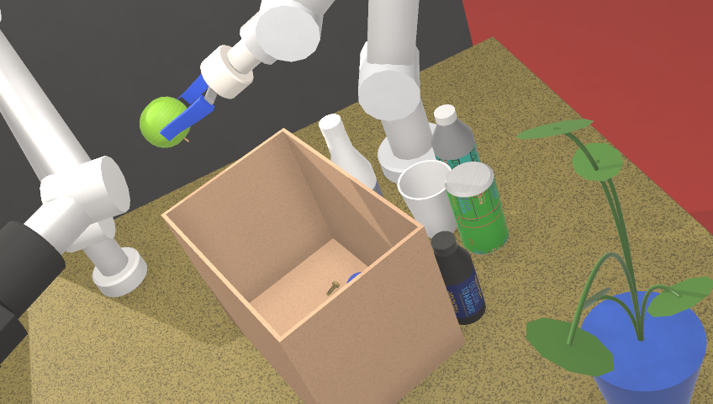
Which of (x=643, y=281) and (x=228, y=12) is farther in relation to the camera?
(x=228, y=12)

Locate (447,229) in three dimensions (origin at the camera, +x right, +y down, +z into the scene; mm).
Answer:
(131, 39, 1151)

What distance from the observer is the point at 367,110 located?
1.17 meters

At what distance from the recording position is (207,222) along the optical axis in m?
1.07

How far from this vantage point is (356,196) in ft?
3.26

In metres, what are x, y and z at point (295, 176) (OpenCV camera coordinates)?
(-0.086, -0.036, 1.129)

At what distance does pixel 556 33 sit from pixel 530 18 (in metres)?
0.14

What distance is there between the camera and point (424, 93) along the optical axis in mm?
1421

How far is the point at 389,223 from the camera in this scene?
0.95m

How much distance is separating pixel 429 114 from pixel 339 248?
31.4 cm

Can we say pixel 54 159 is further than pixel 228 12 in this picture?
No

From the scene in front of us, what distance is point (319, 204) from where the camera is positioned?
3.836ft

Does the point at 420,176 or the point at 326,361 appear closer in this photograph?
the point at 326,361

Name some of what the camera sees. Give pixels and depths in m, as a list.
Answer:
- bottle (459, 278): 0.980 m

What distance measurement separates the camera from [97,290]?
1309mm

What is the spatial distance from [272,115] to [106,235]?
49.6 cm

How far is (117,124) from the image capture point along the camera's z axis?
1.50 meters

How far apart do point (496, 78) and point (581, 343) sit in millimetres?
909
